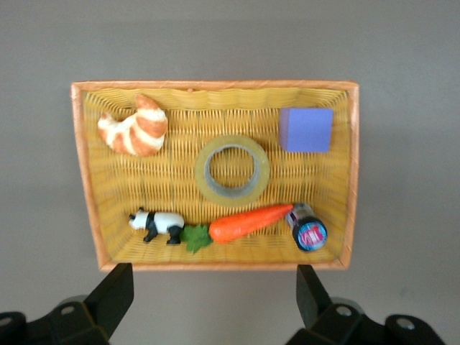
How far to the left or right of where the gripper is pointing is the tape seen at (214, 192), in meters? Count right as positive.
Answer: -0.017
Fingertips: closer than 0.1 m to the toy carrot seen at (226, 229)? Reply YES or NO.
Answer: NO
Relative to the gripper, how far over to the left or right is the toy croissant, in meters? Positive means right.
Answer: -0.125
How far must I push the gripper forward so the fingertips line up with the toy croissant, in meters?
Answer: 0.245
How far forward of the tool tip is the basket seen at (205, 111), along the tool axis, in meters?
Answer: 0.295
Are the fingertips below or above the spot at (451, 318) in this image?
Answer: above
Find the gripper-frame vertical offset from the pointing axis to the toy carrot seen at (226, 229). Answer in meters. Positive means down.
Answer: 0.051
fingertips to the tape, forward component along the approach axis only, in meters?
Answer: 0.260
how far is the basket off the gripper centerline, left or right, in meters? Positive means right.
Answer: -0.034
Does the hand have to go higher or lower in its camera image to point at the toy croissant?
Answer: up
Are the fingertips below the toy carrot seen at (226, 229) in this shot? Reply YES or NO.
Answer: YES
